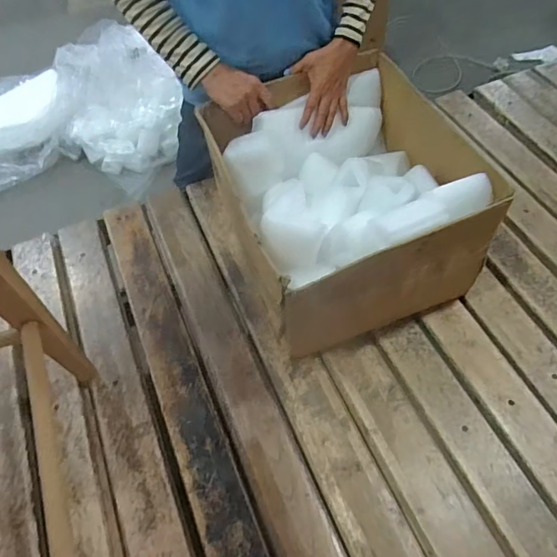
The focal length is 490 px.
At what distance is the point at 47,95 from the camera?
221.5 centimetres

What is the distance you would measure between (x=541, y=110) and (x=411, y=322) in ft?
2.38

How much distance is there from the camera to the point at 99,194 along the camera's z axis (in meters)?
2.04

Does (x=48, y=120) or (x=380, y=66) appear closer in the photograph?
(x=380, y=66)

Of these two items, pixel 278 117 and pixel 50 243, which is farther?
pixel 50 243

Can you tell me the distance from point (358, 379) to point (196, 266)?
0.41 meters

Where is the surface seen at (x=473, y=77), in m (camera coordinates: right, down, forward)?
(0.917, -0.944, 2.299)

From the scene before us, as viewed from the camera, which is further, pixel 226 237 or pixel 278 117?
pixel 226 237

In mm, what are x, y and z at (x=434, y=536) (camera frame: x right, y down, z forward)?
(227, 376, 714)

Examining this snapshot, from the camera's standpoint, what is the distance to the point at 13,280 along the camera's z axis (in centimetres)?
60.2

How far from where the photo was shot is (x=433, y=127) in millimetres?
896

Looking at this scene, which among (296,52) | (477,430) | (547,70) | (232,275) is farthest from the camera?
(547,70)

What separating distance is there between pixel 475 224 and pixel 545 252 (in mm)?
348

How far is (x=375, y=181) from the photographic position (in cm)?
86.4

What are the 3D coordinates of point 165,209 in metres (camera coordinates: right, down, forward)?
(-0.259, -0.158, 1.119)

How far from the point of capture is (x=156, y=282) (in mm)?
1002

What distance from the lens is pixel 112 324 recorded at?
3.098 feet

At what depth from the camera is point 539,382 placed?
2.745ft

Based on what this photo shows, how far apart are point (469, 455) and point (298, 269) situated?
39.9 cm

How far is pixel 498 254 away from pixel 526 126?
0.42 meters

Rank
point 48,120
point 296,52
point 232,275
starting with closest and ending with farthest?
point 296,52 < point 232,275 < point 48,120

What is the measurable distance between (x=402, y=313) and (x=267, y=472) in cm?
36.8

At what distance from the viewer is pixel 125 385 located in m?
0.87
